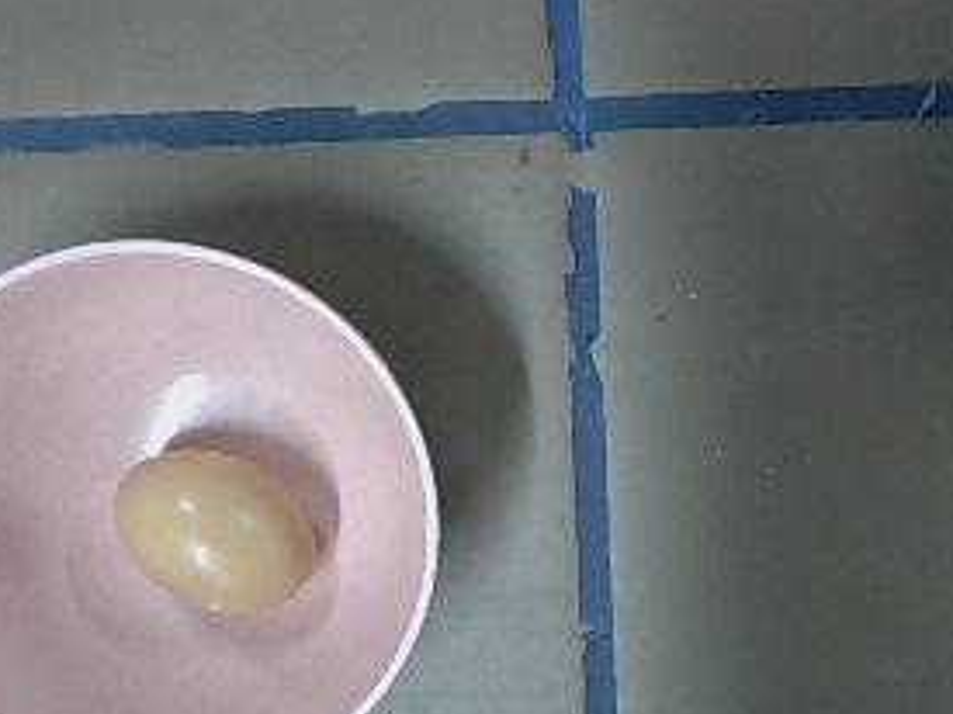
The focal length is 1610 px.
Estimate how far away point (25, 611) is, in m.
0.46
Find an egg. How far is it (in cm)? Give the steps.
Location: (209, 525)
Edges: (119, 528), (310, 528)
Size in the image = 310 - 119 = 191 px
Actual size ≈ 5.3 cm
Distance = focal length · actual size / size in the image = 1610 · 5.3 / 191 = 44.7 cm
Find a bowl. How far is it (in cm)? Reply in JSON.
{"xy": [102, 355], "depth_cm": 46.7}
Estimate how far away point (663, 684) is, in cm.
49.6
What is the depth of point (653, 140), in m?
0.47
